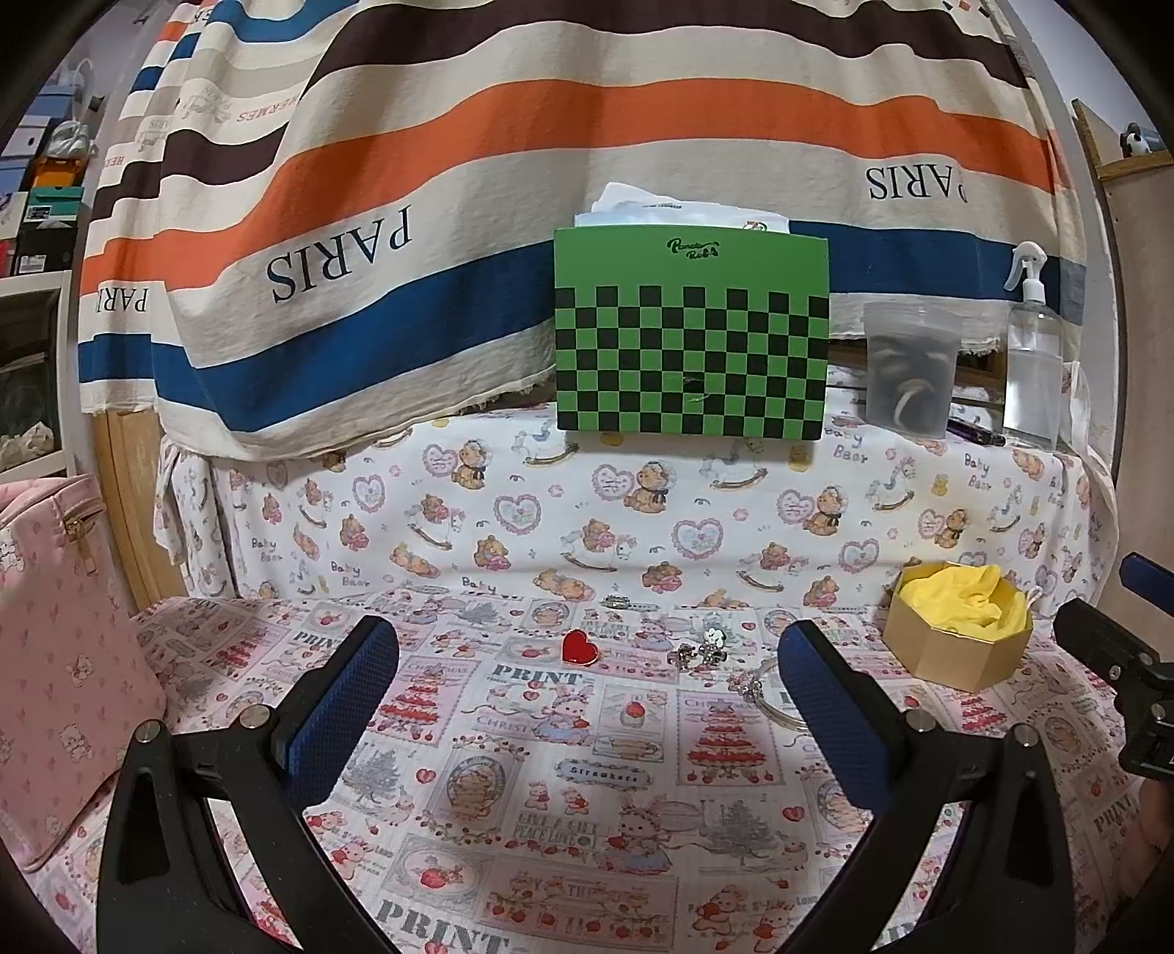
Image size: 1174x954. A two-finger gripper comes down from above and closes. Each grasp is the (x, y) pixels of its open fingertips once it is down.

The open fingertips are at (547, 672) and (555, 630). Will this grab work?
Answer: No

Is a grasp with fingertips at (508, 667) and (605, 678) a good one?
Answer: No

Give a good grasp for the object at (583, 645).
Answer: [[534, 648], [627, 655]]

